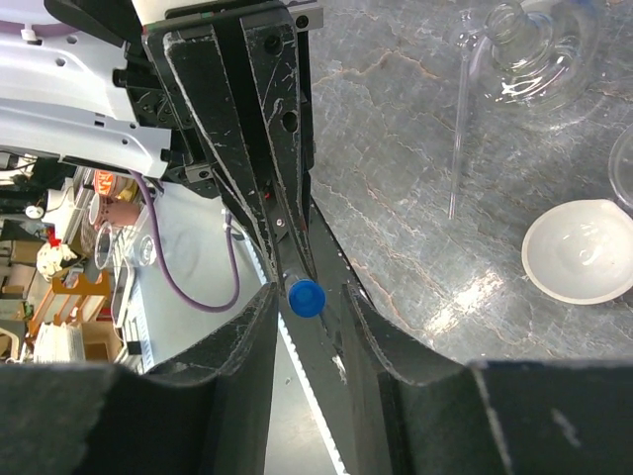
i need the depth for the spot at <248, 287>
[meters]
0.527m.
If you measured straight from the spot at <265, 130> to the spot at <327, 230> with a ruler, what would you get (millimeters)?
263mm.
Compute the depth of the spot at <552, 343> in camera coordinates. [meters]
0.262m.
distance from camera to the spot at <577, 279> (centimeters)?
24.3cm.
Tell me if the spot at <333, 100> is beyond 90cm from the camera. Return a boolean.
False
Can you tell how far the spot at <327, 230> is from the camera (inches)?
17.1in.
